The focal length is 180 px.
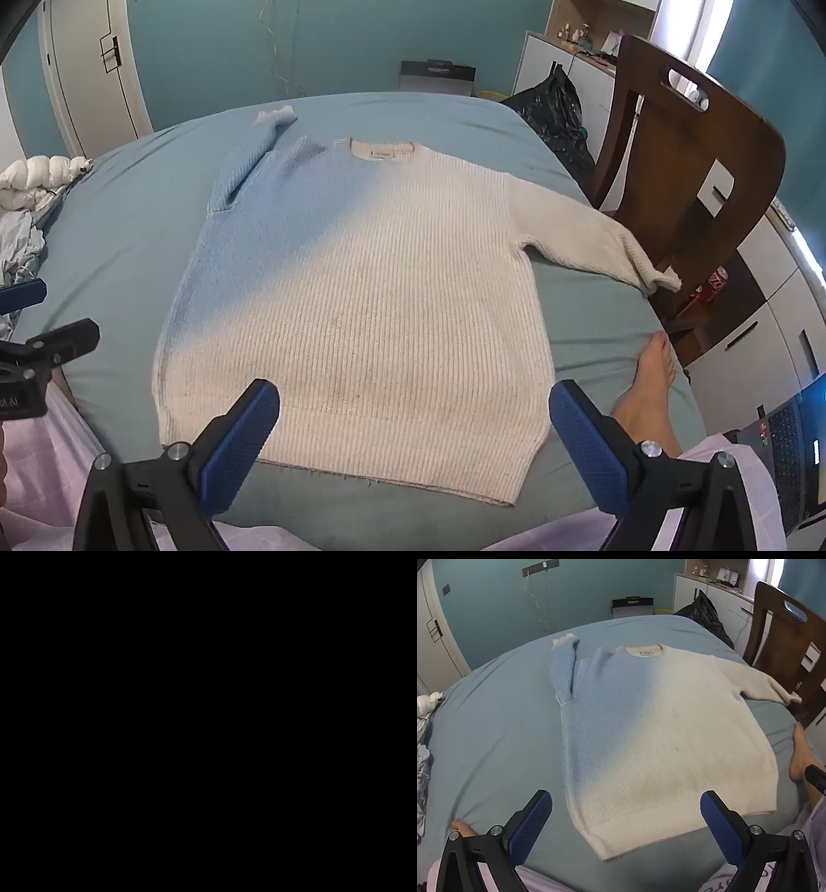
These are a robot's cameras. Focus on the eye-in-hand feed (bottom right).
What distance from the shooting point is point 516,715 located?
504mm

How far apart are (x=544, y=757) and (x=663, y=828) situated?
0.324 metres

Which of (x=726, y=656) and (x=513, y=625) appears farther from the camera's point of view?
(x=513, y=625)

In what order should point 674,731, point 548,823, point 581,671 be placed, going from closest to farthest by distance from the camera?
1. point 548,823
2. point 674,731
3. point 581,671

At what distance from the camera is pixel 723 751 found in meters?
0.400

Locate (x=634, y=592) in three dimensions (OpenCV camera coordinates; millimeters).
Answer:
(130, -1418, 1502)

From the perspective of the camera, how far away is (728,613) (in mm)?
1065

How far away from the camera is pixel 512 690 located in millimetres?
579

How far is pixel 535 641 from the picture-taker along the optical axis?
2.680ft

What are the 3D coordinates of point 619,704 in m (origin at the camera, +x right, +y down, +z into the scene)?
(-0.006, -0.058, 0.498)

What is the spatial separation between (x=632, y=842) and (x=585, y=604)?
6.176ft

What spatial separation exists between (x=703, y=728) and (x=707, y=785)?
158mm

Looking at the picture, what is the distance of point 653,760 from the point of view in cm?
39.6

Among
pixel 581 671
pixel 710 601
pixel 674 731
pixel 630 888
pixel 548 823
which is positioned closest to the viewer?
pixel 630 888

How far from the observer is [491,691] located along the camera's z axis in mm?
595

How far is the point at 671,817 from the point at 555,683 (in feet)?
1.705

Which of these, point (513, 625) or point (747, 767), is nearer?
point (747, 767)

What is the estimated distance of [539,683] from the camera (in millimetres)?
589

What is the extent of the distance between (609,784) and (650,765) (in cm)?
10.1

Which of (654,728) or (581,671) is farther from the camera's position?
(581,671)

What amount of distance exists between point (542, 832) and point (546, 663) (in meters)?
0.616

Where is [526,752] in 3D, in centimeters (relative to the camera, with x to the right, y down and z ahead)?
(-25.6, 6.9, 42.5)

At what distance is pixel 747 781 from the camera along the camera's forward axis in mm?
345
